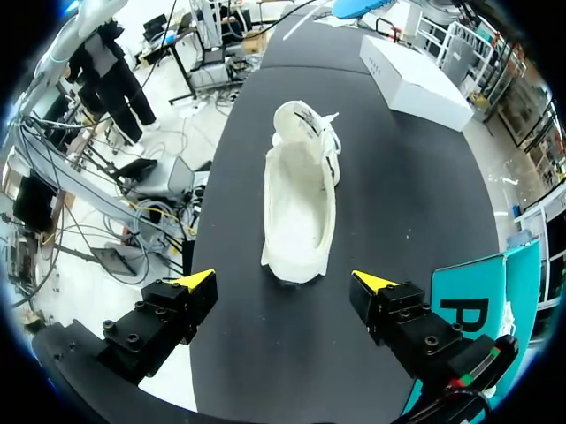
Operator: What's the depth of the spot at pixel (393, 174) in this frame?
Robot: About 0.306m.
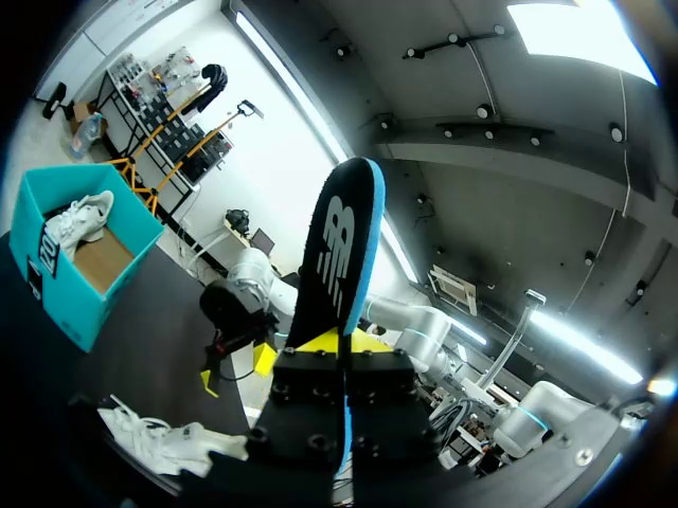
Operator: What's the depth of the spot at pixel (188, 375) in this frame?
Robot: About 0.365m.
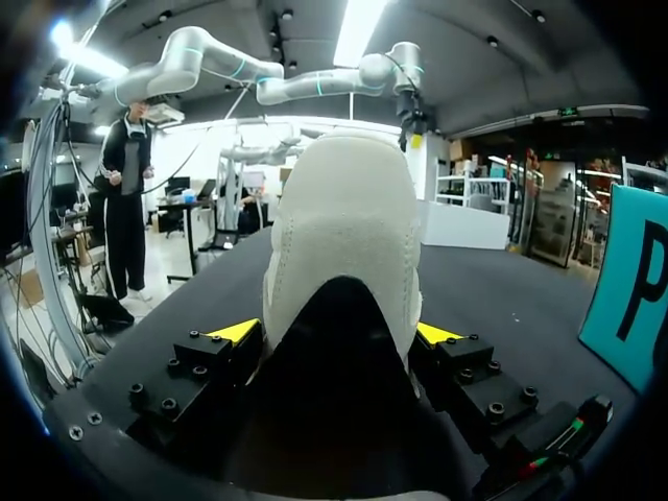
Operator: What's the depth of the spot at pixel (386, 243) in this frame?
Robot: About 0.075m.
